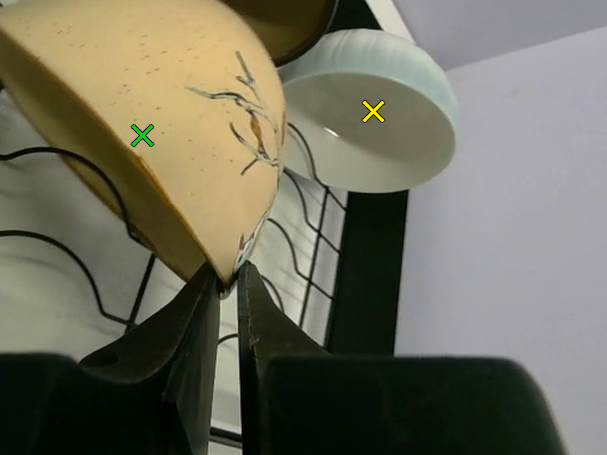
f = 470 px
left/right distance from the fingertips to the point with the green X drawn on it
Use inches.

Left by 0.7 inches.

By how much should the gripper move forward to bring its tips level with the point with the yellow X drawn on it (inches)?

5.4 inches.

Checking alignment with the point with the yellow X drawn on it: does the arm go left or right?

Right.

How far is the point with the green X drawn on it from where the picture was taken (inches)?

4.2 inches.

